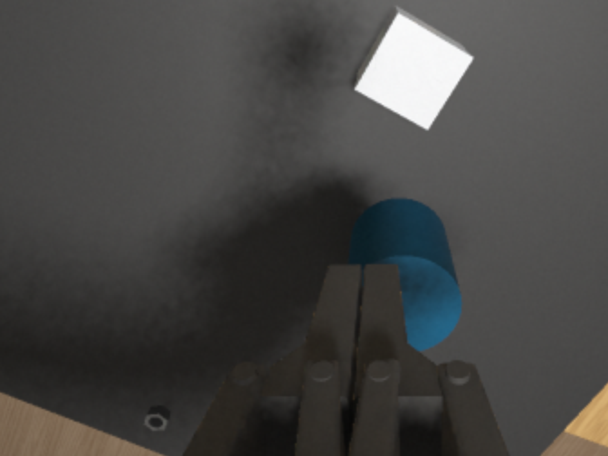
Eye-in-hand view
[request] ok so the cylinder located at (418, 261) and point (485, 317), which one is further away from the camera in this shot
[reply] point (485, 317)
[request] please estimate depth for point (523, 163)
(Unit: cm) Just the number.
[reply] 24.8
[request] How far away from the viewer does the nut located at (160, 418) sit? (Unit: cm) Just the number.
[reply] 36.5
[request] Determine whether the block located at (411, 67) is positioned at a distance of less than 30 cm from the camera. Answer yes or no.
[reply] Yes
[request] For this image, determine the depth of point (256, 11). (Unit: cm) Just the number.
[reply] 23.1
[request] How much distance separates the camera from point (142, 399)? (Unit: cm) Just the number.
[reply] 35.9
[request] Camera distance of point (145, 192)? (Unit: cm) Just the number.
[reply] 28.6
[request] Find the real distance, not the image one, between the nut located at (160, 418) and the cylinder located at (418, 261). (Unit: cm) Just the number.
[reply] 22.4
